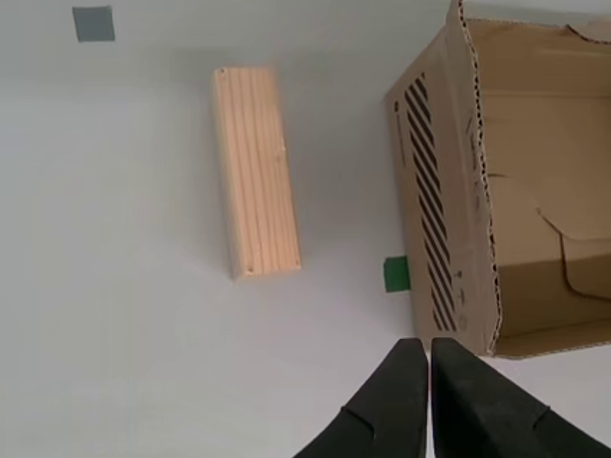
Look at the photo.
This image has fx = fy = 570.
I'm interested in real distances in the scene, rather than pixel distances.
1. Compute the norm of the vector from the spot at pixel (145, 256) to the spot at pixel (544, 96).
Straight line: 0.337 m.
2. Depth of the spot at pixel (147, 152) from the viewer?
The camera is 0.395 m from the spot at pixel (147, 152).
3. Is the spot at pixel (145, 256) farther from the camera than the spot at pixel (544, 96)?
nope
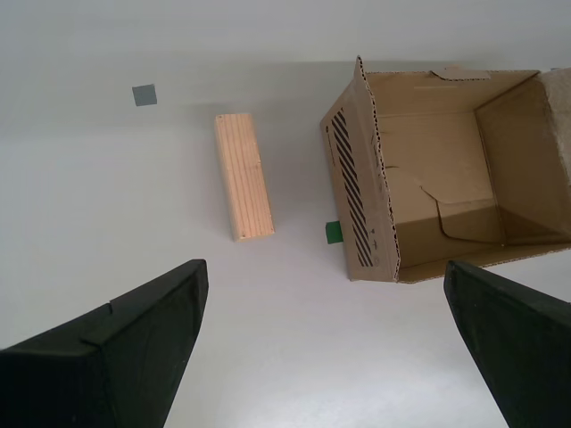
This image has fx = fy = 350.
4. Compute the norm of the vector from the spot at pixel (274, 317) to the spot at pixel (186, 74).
Straight line: 0.299 m.
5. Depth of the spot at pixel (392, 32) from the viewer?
The camera is 0.476 m from the spot at pixel (392, 32).
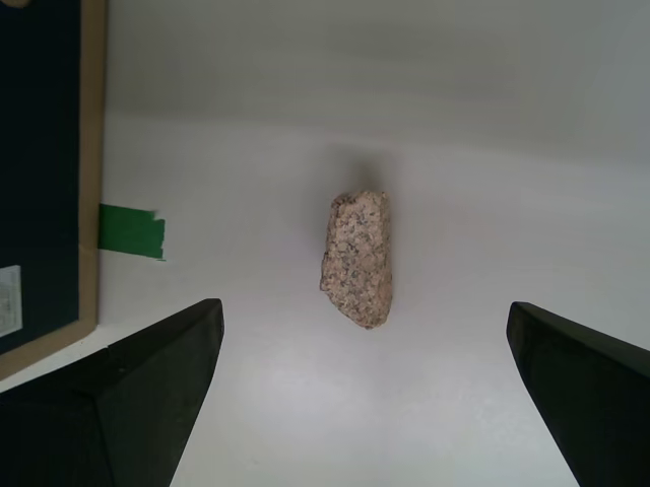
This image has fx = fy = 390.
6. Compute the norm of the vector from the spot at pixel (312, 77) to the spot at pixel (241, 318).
Straight line: 0.132 m.
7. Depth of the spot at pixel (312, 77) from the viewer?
The camera is 0.194 m from the spot at pixel (312, 77).
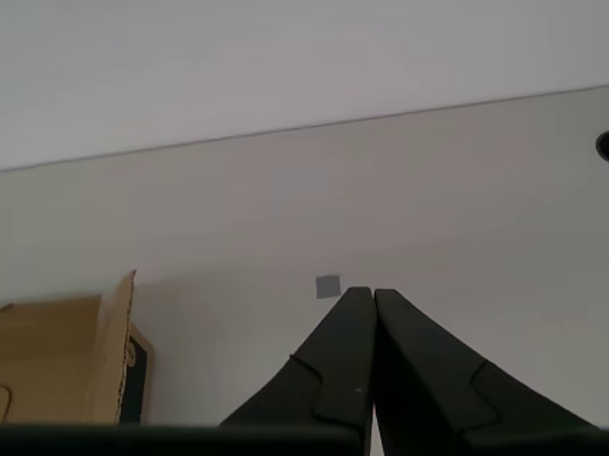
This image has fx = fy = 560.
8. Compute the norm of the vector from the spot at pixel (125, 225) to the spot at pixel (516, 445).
Straight line: 0.658 m.
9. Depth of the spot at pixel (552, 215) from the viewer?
The camera is 0.589 m from the spot at pixel (552, 215).
